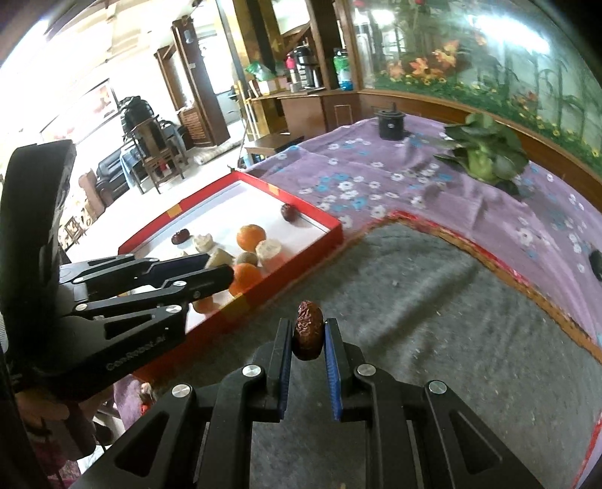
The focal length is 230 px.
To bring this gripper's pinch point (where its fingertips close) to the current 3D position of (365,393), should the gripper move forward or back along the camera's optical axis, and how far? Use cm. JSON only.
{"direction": "back", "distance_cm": 6.0}

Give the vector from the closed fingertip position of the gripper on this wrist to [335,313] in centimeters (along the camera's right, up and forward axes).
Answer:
(2.6, -0.3, 6.6)

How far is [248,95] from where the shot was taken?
1620mm

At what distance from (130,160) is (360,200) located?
359.5 centimetres

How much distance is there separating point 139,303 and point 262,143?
1618mm

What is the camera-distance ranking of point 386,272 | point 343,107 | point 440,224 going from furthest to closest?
1. point 343,107
2. point 440,224
3. point 386,272

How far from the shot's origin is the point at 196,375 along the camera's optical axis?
0.573ft

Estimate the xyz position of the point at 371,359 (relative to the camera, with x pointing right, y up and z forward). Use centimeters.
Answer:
(5.2, -7.0, 16.2)

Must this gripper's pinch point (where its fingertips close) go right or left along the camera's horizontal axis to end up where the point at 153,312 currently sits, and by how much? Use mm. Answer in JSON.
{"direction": "left", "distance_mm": 72}

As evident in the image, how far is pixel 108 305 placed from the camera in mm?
82

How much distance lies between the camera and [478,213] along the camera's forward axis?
24.0 cm

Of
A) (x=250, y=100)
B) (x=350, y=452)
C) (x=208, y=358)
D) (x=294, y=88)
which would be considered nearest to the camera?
(x=350, y=452)

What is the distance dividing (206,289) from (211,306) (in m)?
0.08

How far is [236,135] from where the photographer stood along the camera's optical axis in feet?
10.74

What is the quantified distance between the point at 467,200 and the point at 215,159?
3.22 meters

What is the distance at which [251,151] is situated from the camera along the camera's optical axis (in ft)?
4.79

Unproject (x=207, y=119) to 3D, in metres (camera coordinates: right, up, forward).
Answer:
(-1.507, 2.319, 2.848)

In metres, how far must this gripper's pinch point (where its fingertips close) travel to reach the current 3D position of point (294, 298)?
0.08

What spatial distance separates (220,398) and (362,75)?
1634mm

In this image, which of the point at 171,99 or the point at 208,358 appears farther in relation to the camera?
the point at 171,99

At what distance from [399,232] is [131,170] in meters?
3.76

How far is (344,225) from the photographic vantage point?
271 mm

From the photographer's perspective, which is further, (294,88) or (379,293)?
(294,88)

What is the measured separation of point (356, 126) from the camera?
1.619 ft

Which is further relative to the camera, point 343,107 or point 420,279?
point 343,107

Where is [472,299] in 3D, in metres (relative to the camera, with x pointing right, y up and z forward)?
(0.155, -0.030, 0.171)

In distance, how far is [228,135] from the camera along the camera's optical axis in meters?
3.22
